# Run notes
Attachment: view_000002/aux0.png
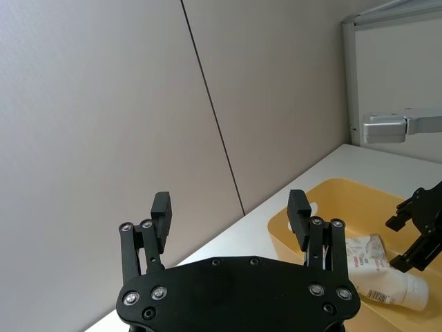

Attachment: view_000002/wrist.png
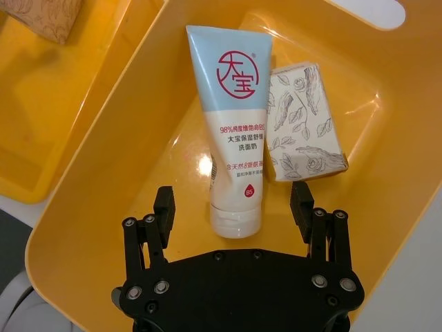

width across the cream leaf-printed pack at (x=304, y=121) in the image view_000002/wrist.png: 2.0in
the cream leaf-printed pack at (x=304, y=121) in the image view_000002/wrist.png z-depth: 8.6in
